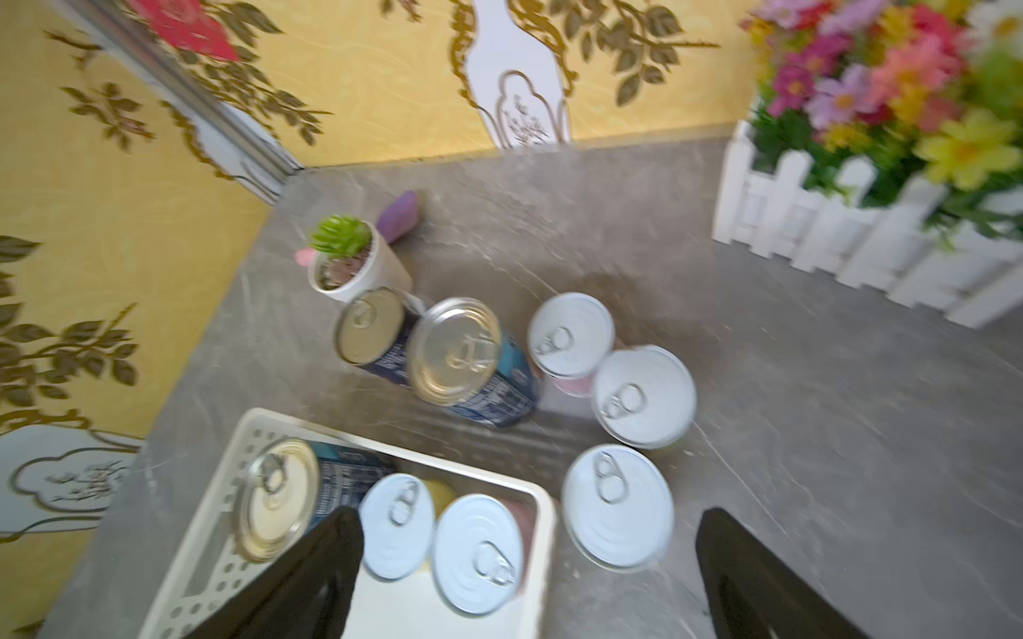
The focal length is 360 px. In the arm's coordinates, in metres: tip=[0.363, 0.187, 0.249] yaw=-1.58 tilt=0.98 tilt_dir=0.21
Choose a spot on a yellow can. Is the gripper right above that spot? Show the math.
Yellow can: pixel (617, 505)
Where the gripper would land: (606, 523)
Offset right in the picture ≈ 0.009 m
Offset up in the picture ≈ 0.010 m
Picture right, in the arm's axes = (cos(yaw), sin(yaw)) = (cos(-1.58), sin(-1.58)) = (-0.009, -1.000)
Picture up, in the arm's axes = (-sin(yaw), cos(yaw)) = (1.000, -0.009)
Move = offset right · picture right + offset up · picture up = 0.009 · (-0.009, -1.000) + 0.010 · (1.000, -0.009) = (0.010, -0.009) m
Target = tip + move = (0.363, 0.187) + (0.010, -0.009) = (0.373, 0.178) m
Distance to move = √(0.010² + (-0.009)²) = 0.013 m
Lined up (within 0.02 m)? 0.013 < 0.02, so yes
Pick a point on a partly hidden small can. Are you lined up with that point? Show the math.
Partly hidden small can: pixel (644, 395)
Where the gripper would land: (606, 523)
Offset right in the picture ≈ 0.038 m
Offset up in the picture ≈ 0.082 m
Picture right, in the arm's axes = (cos(yaw), sin(yaw)) = (cos(-1.58), sin(-1.58)) = (-0.009, -1.000)
Picture up, in the arm's axes = (-sin(yaw), cos(yaw)) = (1.000, -0.009)
Move = offset right · picture right + offset up · picture up = 0.038 · (-0.009, -1.000) + 0.082 · (1.000, -0.009) = (0.082, -0.039) m
Target = tip + move = (0.363, 0.187) + (0.082, -0.039) = (0.445, 0.148) m
Distance to move = √(0.082² + (-0.039)²) = 0.091 m
Lined up (within 0.02 m)? 0.091 ≥ 0.02, so no
